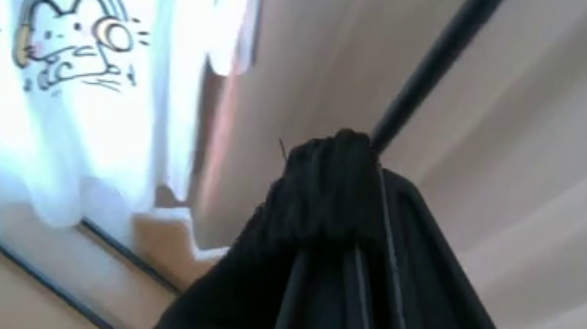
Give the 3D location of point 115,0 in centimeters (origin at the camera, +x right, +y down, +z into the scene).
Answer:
(-19.8, -18.3, 60.3)

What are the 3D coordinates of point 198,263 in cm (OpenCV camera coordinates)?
(-24.0, 24.7, 130.1)

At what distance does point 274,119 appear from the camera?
0.877m

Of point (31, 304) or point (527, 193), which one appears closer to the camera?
point (527, 193)

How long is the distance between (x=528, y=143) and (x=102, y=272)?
0.995m

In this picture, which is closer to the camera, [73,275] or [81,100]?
[81,100]

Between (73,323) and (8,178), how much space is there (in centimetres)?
45.5

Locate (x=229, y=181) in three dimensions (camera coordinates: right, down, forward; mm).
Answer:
(-122, 33, 1006)

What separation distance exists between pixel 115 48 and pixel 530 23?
484mm

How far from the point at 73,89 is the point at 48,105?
4.3 cm

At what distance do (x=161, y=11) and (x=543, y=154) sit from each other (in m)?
0.474

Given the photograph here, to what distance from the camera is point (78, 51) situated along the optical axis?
68.0cm

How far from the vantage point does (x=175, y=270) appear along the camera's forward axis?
1.274m

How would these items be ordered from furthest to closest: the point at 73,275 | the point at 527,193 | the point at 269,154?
1. the point at 73,275
2. the point at 269,154
3. the point at 527,193

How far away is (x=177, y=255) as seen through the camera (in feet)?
4.261

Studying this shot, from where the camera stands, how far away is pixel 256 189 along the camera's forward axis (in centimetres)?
107.2

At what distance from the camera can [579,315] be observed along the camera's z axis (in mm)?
720

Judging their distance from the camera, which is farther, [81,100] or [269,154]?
[269,154]

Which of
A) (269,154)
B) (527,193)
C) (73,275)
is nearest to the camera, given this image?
(527,193)

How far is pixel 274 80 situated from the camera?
2.574ft

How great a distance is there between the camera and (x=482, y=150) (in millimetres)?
653

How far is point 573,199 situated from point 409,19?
0.291 meters

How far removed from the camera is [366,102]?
71.4 cm
